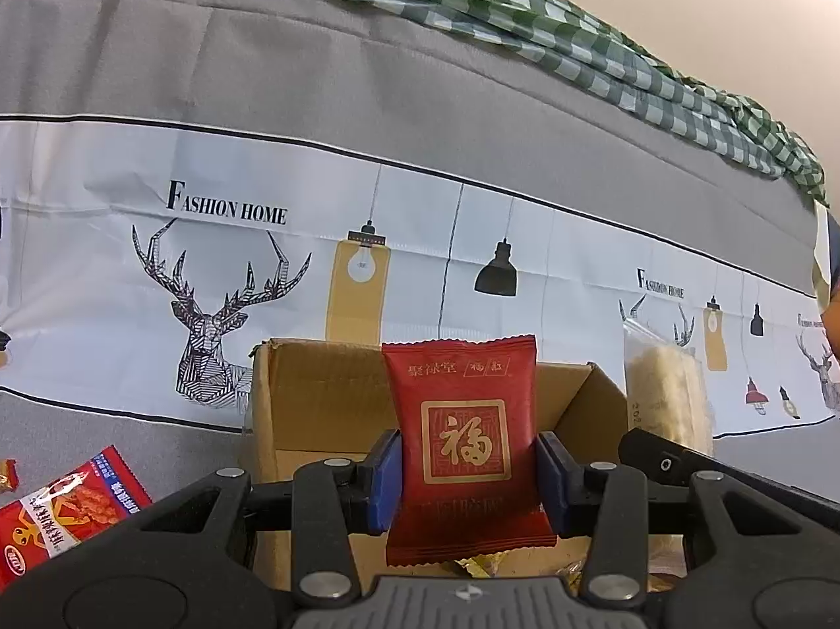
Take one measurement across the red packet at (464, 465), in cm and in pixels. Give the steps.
Actual size: about 6.9 cm
Endpoints: (455, 340), (472, 556)
Size in pixels = sqrt((472 - 455)^2 + (556 - 340)^2) = 217 px
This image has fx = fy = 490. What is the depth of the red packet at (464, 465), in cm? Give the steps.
Depth = focal length * actual size / size in pixels = 490 * 6.9 / 217 = 15.6 cm
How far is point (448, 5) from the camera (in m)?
0.459
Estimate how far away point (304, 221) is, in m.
0.470
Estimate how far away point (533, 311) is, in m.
0.621
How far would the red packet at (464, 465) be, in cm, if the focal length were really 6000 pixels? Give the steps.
Depth = focal length * actual size / size in pixels = 6000 * 6.9 / 217 = 190.8 cm
